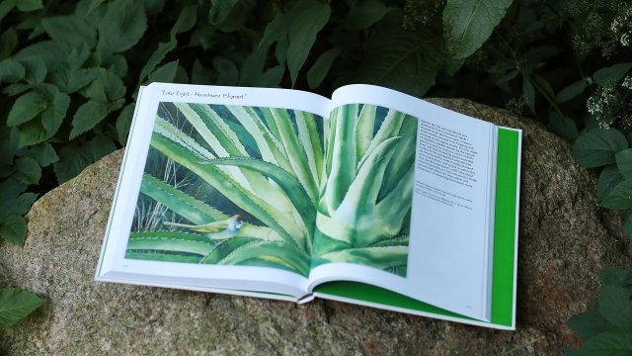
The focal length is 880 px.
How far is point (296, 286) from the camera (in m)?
0.98
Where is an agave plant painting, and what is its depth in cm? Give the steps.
Pixel: (276, 188)
Edge pixels: (141, 190), (412, 184)
Size in the image = sqrt((412 - 141)^2 + (190 - 184)^2) = 271 px
Real size ≈ 32.3 cm
Depth = focal length * real size / size in the image = 880 * 32.3 / 271 = 104.9 cm
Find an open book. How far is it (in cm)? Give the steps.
Pixel: (318, 202)
Edge pixels: (119, 181), (516, 220)
Size in the image = sqrt((516 - 119)^2 + (220 - 181)^2) = 399 px
Real size ≈ 47.6 cm
Depth = focal length * real size / size in the image = 880 * 47.6 / 399 = 105.0 cm
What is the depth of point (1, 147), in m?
1.28
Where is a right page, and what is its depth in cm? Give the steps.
Pixel: (431, 210)
Edge pixels: (401, 93), (438, 307)
Size in the image = sqrt((438 - 401)^2 + (307 - 93)^2) = 217 px
Real size ≈ 25.8 cm
Depth = focal length * real size / size in the image = 880 * 25.8 / 217 = 104.6 cm
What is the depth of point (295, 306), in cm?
101.4
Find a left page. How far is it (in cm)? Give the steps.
Pixel: (217, 190)
Edge pixels: (126, 281), (314, 95)
Size in the image = sqrt((314 - 126)^2 + (281 - 95)^2) = 264 px
Real size ≈ 31.7 cm
Depth = focal length * real size / size in the image = 880 * 31.7 / 264 = 105.7 cm
